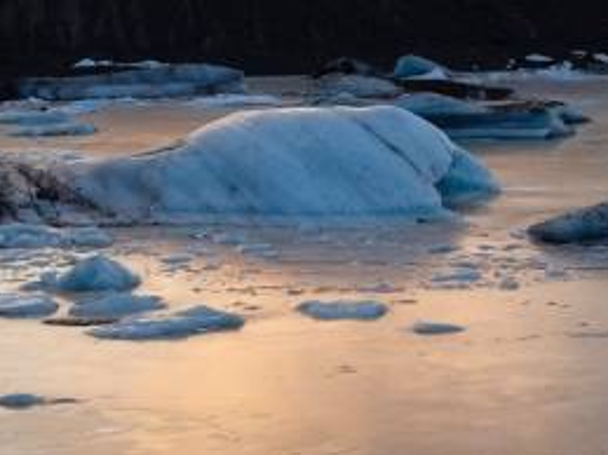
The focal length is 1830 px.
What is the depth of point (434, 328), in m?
8.45
